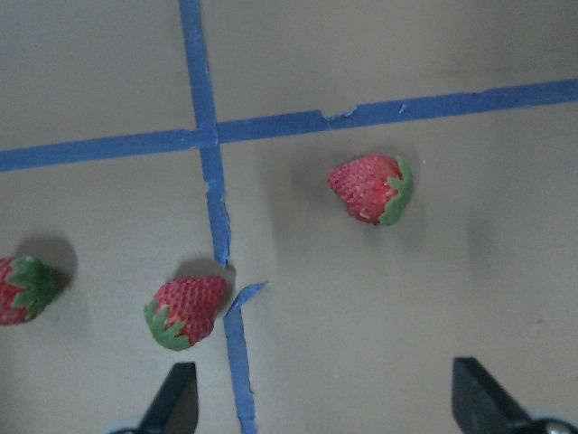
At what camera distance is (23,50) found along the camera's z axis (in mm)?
195

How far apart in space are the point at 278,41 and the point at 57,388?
207 mm

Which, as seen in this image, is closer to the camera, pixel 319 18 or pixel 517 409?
pixel 517 409

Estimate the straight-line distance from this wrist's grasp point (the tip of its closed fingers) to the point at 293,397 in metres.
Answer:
0.065

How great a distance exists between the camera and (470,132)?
194mm

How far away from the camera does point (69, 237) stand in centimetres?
20.7

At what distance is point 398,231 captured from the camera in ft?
0.662

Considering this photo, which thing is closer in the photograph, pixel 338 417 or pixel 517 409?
pixel 517 409

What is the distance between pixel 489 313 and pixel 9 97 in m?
0.254

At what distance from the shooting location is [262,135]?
197mm

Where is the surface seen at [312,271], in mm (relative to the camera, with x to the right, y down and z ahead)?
(11, 26, 206)

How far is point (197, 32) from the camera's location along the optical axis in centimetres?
19.1

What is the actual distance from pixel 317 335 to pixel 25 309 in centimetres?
13.8

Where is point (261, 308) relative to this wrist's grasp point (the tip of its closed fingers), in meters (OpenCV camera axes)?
(-0.027, -0.013, 0.048)

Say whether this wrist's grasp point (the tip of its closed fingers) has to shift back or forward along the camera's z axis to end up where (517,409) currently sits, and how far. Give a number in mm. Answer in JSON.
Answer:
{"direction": "back", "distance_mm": 49}

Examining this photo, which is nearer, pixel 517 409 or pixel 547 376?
pixel 517 409

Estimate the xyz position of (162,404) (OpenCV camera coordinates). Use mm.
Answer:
(-36, 52, 117)

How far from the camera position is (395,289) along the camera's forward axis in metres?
0.206

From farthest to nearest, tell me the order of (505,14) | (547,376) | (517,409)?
(547,376)
(505,14)
(517,409)

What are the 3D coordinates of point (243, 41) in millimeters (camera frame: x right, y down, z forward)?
(-21, -81, 192)

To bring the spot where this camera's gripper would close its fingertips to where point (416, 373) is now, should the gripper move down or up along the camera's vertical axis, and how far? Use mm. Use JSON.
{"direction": "down", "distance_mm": 21}

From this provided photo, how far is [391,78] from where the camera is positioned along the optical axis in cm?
19.2

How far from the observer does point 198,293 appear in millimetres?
191

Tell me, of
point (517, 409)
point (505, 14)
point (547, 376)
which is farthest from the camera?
point (547, 376)

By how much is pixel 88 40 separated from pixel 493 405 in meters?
0.216

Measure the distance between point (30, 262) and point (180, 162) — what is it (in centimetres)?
8.8

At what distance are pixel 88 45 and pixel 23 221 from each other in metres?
0.091
